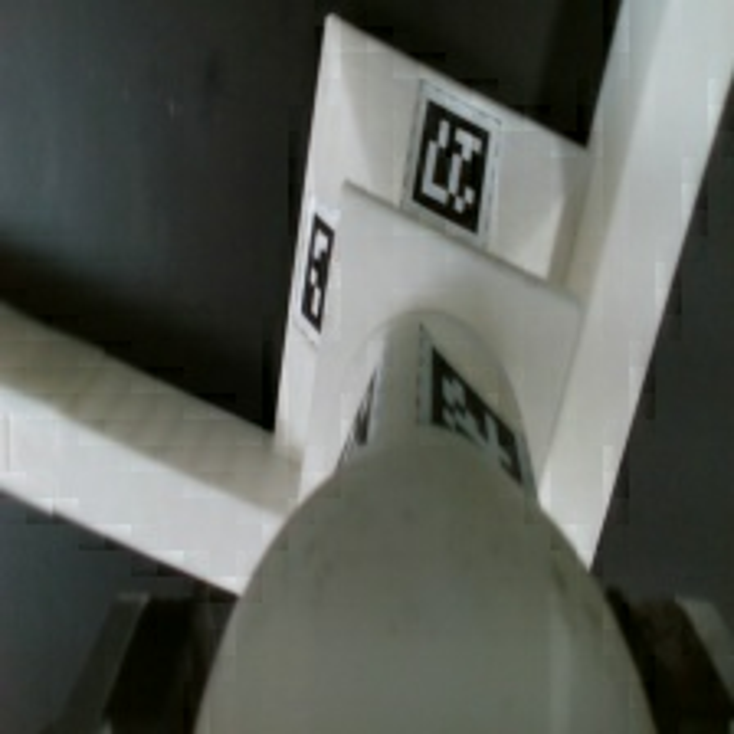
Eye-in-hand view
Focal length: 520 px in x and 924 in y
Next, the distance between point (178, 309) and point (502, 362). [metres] about 0.124 m
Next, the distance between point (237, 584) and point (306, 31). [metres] about 0.106 m
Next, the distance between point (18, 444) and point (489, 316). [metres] about 0.154 m
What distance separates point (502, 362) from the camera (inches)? about 4.6 in
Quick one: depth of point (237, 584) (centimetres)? about 17.6 cm
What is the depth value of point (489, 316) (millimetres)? about 115 mm
